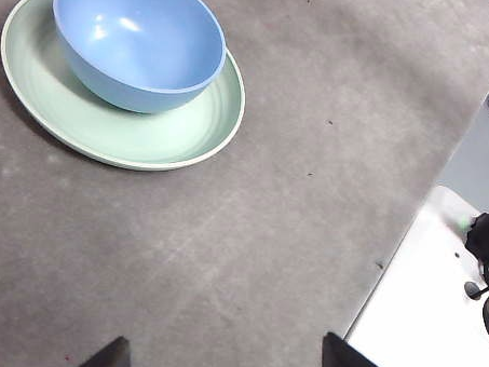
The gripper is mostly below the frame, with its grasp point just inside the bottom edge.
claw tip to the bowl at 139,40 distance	39.2 cm
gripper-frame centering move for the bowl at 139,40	left: 8.2 cm and up: 7.7 cm
